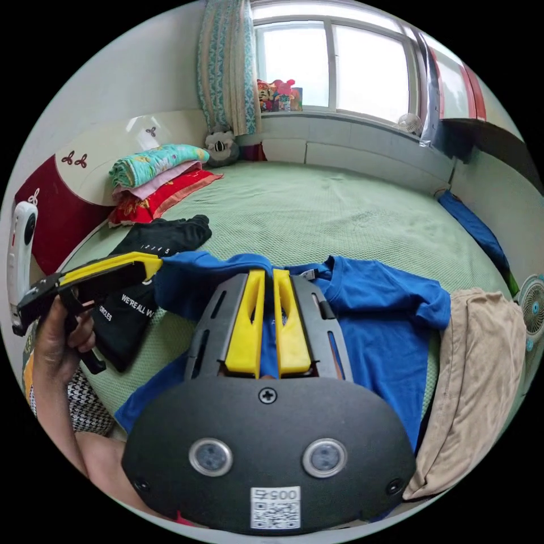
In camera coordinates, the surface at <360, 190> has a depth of 74.2 cm.
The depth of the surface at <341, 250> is 36.9 cm.
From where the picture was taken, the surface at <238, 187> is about 75.7 cm away.
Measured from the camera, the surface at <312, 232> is 42.7 cm away.
